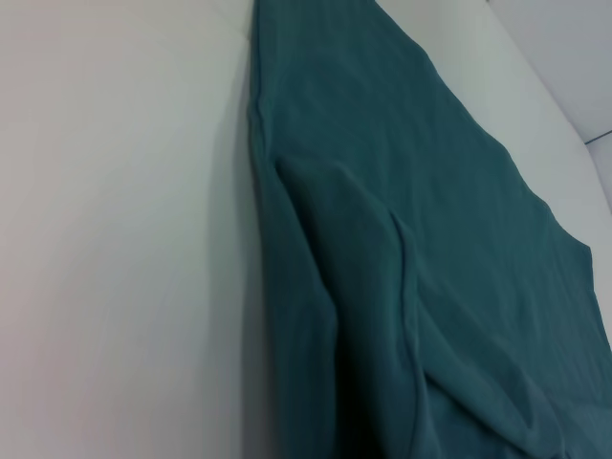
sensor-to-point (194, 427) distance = 18.4 centimeters
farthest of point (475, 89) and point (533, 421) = Point (475, 89)
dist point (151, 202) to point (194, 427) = 7.9 centimeters
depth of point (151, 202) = 20.8 centimeters
